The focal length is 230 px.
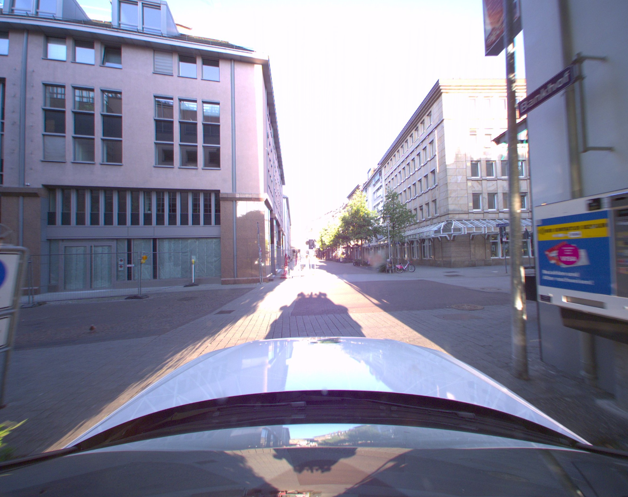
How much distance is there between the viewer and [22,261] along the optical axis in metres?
2.61

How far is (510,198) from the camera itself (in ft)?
9.00

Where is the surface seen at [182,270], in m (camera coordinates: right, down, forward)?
(-8.12, 1.39, 14.03)

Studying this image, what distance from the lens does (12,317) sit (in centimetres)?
255

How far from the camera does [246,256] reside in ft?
47.4

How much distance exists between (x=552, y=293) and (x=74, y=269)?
19059 millimetres

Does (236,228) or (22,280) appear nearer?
(22,280)

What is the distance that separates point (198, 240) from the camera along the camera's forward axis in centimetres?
1430

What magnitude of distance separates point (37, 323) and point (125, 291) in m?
6.18

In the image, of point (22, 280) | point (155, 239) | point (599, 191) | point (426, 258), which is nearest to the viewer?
point (599, 191)

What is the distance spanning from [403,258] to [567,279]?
31.8m

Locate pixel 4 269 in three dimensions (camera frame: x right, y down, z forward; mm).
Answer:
(-3273, 225, 2451)

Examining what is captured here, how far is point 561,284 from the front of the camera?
2.32 meters

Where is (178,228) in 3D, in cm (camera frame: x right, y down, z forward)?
(-830, -109, 1396)

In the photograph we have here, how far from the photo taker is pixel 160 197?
1584 cm

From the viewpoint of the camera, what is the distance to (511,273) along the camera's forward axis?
109 inches

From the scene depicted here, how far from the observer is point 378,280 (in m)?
14.3

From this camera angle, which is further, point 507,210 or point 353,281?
point 353,281

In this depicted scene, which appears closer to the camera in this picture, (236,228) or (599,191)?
(599,191)

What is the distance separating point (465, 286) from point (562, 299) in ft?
30.7

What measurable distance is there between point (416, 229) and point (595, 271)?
2671cm

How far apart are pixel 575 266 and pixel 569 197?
931 millimetres

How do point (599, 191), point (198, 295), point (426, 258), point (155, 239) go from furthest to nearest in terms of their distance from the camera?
1. point (426, 258)
2. point (155, 239)
3. point (198, 295)
4. point (599, 191)
